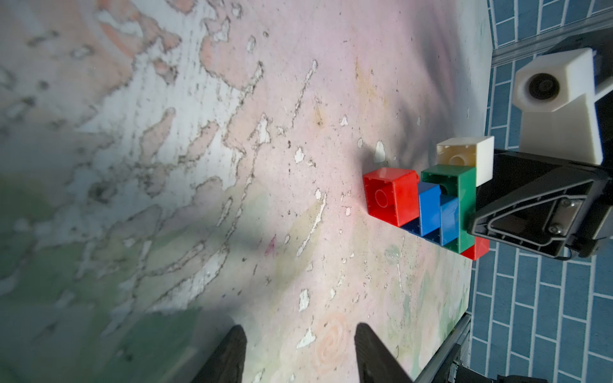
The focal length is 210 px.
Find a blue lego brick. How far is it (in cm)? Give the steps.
Position in the image: (426, 224)
Endpoints: (417, 234), (437, 184)
Size in the image = sqrt((437 - 417)^2 + (234 - 184)^2) = 54 px
Actual size ≈ 3.7 cm
Distance from the camera = focal length * actual size / size in the image = 210 * 3.7 / 54 = 14.4 cm
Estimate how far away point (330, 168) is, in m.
0.133
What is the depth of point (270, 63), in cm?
9.8
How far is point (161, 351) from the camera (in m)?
0.075
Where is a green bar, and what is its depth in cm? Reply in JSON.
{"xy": [456, 178], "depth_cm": 16.3}
